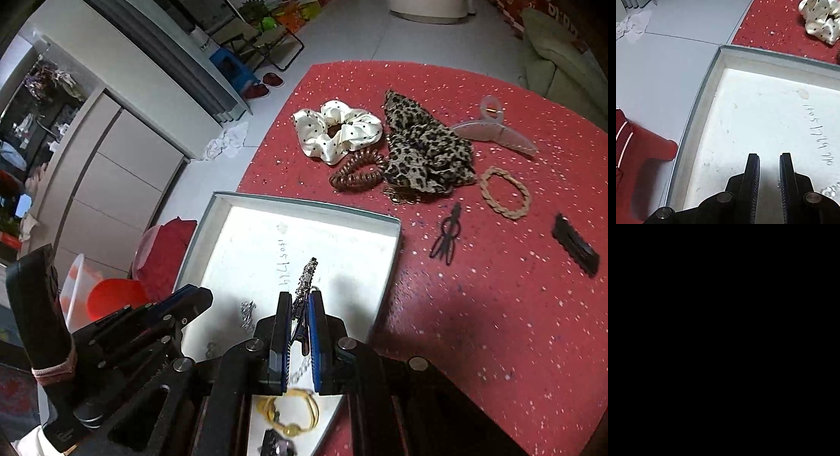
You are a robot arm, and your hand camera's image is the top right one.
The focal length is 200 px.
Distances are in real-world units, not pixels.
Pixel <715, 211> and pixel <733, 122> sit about 0.12 metres from each other.
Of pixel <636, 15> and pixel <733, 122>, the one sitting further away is pixel <636, 15>.
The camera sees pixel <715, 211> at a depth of 0.07 metres.
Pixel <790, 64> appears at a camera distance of 0.18 metres.
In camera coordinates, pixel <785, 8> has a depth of 0.25 metres.
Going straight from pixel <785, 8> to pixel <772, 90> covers 0.15 metres.
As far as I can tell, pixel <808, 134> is 0.17 metres from the camera.
